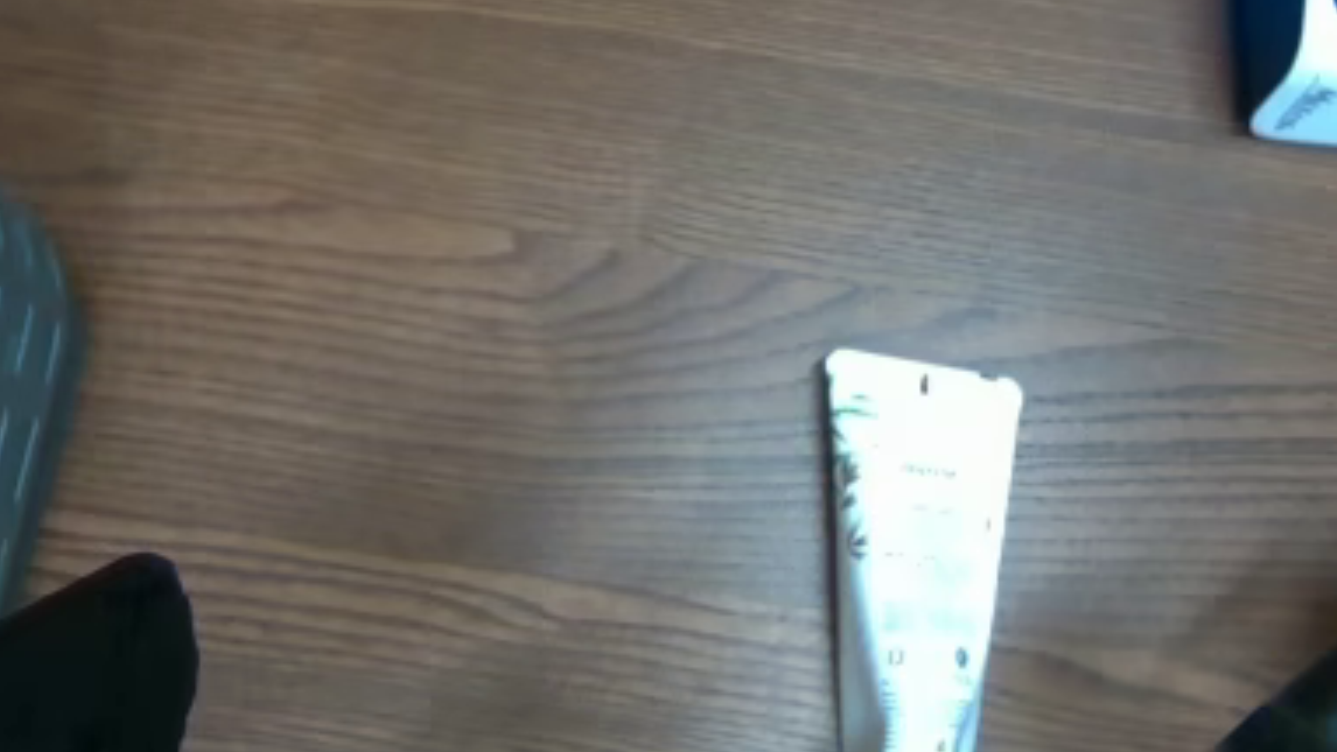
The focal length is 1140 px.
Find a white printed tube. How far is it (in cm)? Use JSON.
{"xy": [918, 414], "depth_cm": 41.9}
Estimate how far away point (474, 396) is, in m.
0.416
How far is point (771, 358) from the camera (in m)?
0.432
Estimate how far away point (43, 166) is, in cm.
42.4
